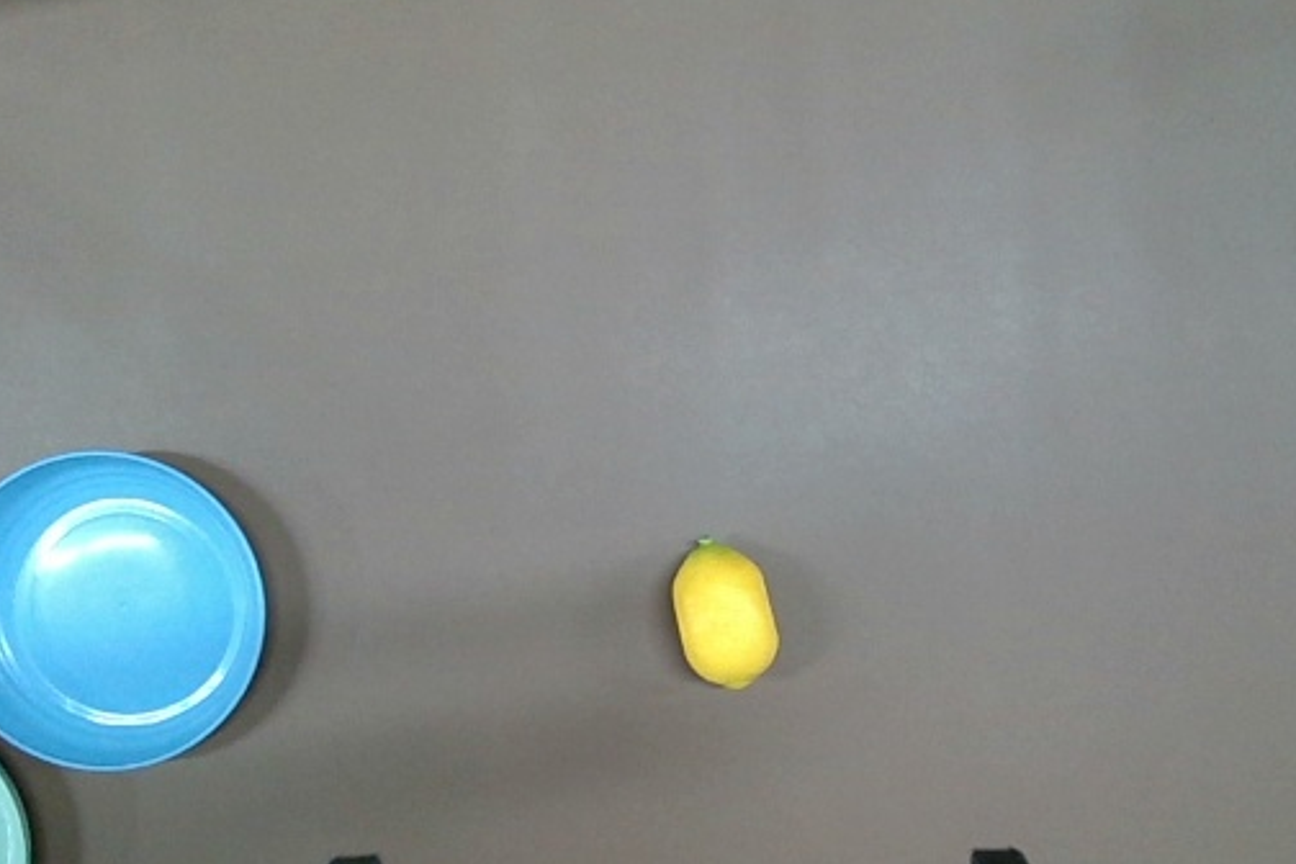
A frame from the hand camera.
**Question:** If every pixel's x were replaced by width minus x, which side would the blue plate located at x=104, y=600 land on, left or right?
**Answer:** right

**Question:** The blue plate located at x=104, y=600 lands on which side, right or left, if the image is flipped top-to-bottom?
**Answer:** left

